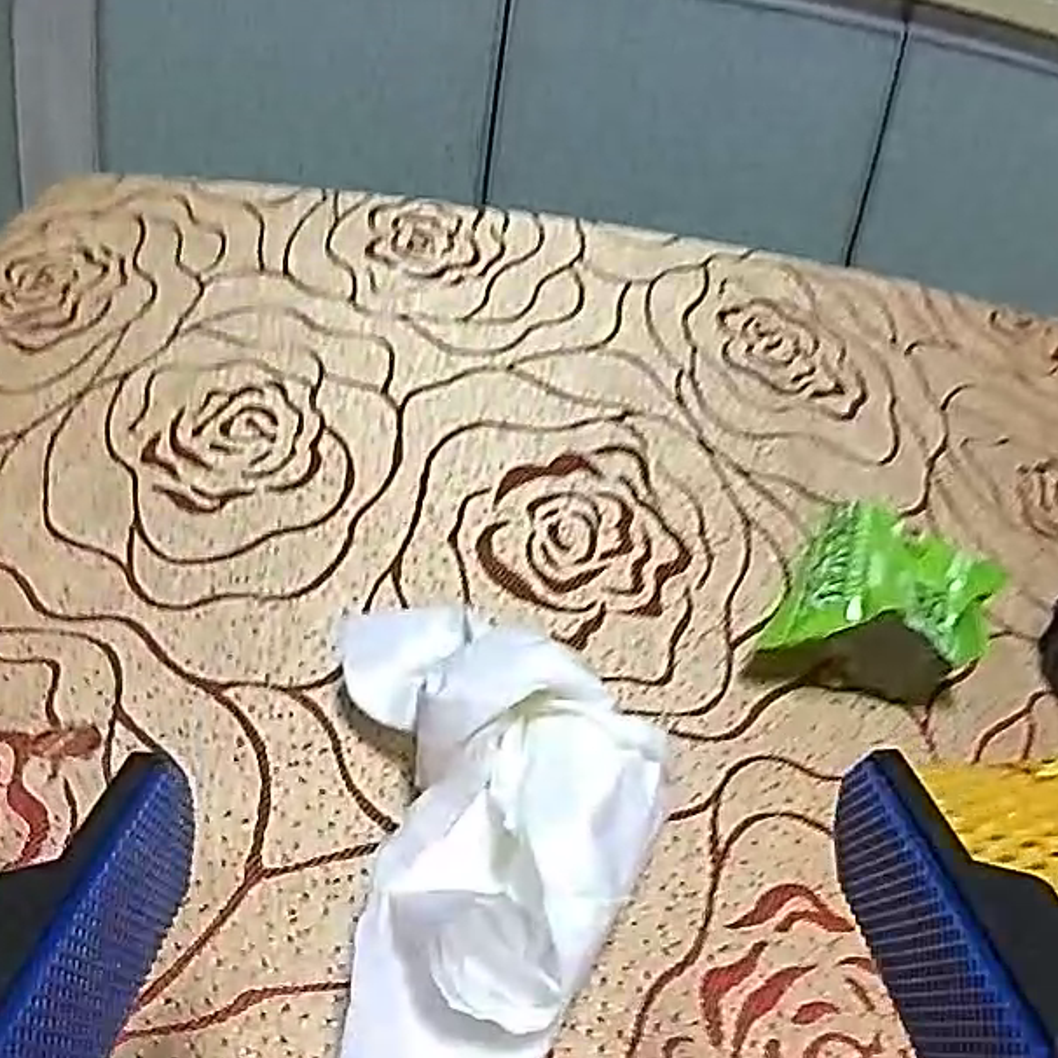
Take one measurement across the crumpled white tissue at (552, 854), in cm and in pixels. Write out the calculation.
Physical size ≈ 4.5 cm
Edges: (375, 854), (651, 855)
Apparent size = √((651 - 375)² + (855 - 854)²) = 276 px
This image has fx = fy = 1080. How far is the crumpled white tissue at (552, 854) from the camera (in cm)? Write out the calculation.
Depth = focal length · physical size / apparent size = 1080 · 4.5 / 276 = 17.6 cm
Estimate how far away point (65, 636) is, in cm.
22.6
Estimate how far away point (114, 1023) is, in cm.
9.0
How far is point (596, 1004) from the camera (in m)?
0.173
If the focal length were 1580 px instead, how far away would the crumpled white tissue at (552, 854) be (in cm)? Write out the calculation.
Depth = focal length · physical size / apparent size = 1580 · 4.5 / 276 = 25.8 cm
